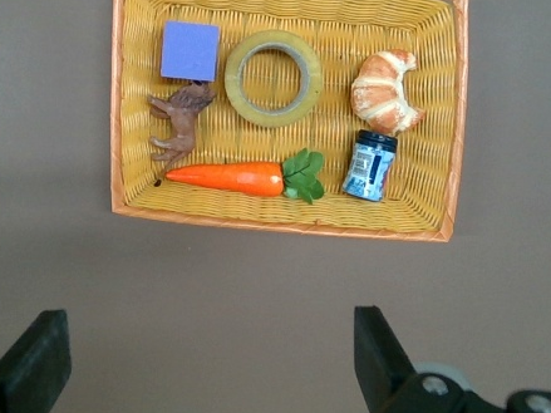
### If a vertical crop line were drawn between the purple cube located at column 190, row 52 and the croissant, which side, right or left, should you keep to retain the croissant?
right

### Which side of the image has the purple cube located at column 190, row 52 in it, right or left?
left

